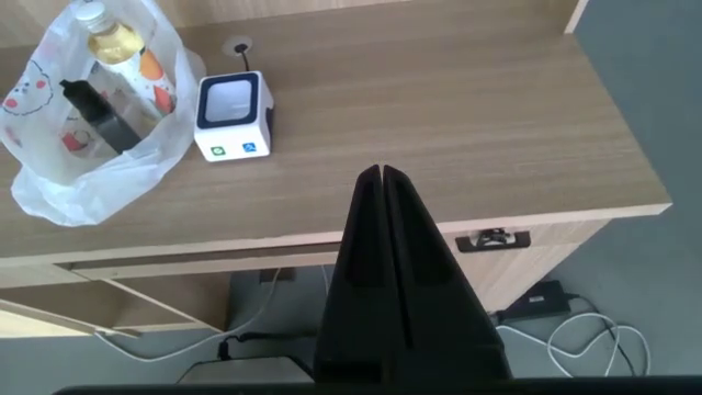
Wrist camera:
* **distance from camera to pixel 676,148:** 1278 millimeters
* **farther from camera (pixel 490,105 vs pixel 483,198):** pixel 490,105
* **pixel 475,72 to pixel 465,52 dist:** 51 millimeters
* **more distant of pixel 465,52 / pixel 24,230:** pixel 465,52
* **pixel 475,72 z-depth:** 562 millimeters
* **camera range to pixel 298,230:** 440 millimeters
